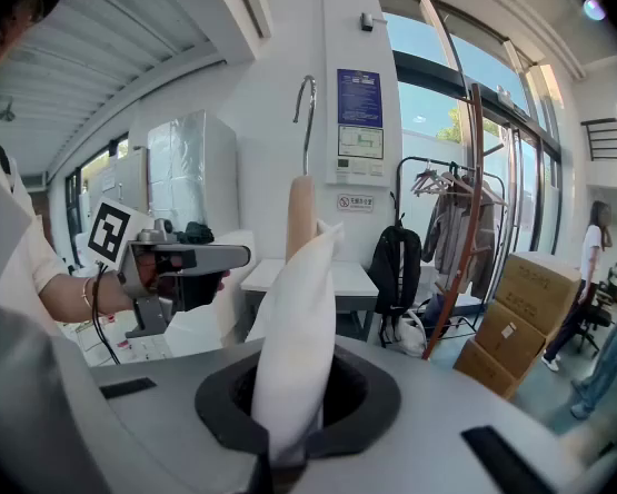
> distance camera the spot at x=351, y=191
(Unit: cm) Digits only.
107
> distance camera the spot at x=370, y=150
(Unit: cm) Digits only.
96
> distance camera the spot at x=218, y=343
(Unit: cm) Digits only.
76
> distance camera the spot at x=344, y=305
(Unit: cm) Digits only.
80
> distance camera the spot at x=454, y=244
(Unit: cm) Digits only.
106
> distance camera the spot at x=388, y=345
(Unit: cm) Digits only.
120
